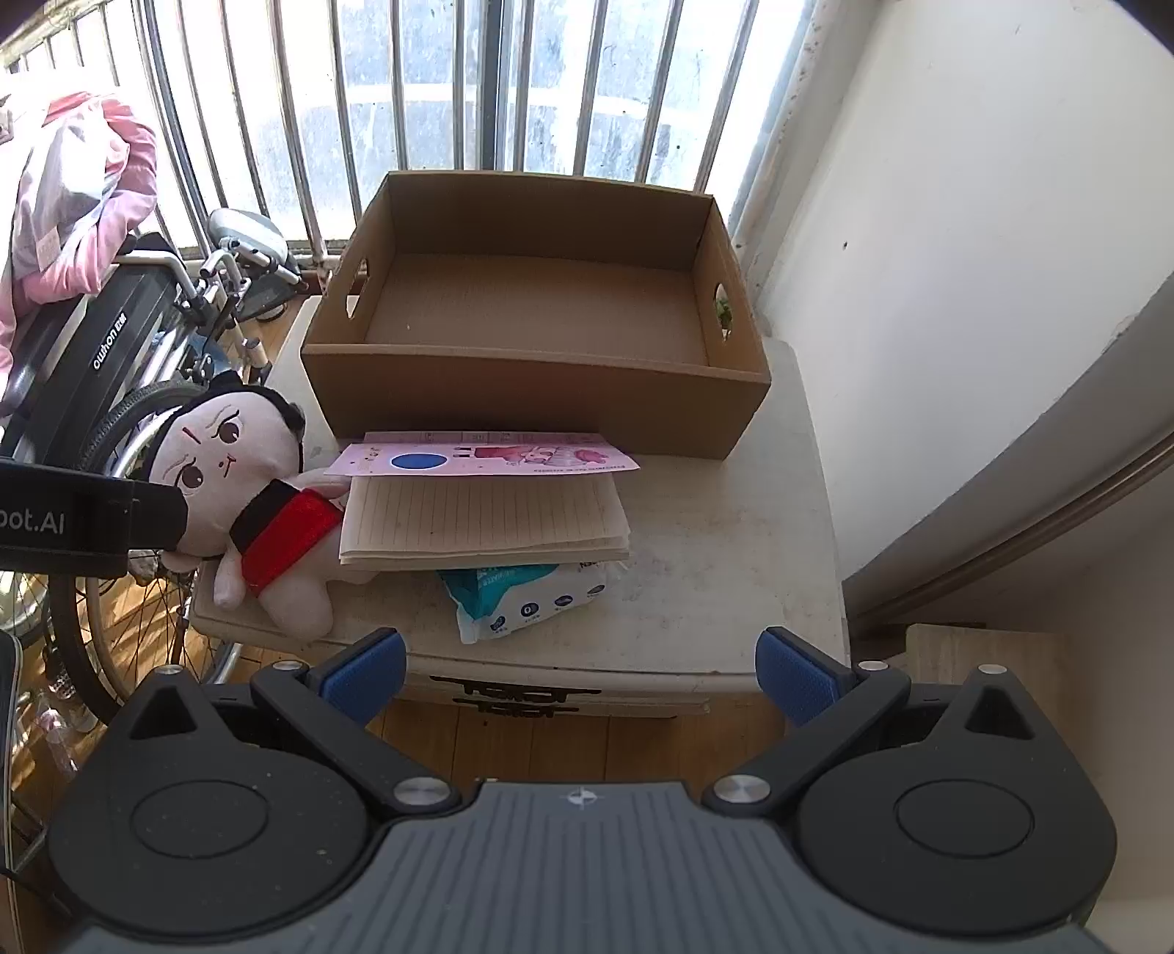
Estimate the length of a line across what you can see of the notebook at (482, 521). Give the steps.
Physical size ≈ 18.4 cm
Endpoints: (343, 523), (626, 520)
Size in the image = sqrt((626 - 343)^2 + (523 - 520)^2) = 283 px
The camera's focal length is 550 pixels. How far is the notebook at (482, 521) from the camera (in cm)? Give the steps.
Depth = focal length * physical size / size in the image = 550 * 18.4 / 283 = 35.8 cm
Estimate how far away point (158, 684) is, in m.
0.064
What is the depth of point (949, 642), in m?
0.554
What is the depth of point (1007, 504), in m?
0.527
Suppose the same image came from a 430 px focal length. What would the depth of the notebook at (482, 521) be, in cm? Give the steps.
Depth = focal length * physical size / size in the image = 430 * 18.4 / 283 = 28.0 cm
